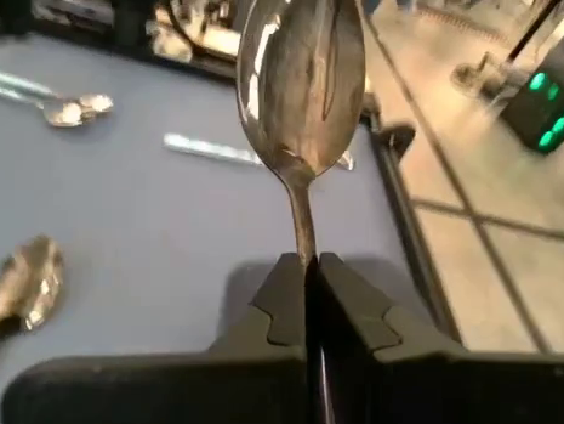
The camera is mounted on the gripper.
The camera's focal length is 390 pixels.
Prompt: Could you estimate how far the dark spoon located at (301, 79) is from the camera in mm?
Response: Around 113 millimeters

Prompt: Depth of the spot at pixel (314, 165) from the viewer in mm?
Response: Around 117 millimeters

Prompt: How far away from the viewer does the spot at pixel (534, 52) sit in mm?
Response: Around 3699 millimeters

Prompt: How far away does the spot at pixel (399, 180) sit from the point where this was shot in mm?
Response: Around 509 millimeters

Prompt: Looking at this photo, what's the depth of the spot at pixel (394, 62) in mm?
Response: Around 3332 millimeters

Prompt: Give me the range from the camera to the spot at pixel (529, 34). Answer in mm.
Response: Around 3565 millimeters

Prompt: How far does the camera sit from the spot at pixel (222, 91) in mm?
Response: Around 551 millimeters

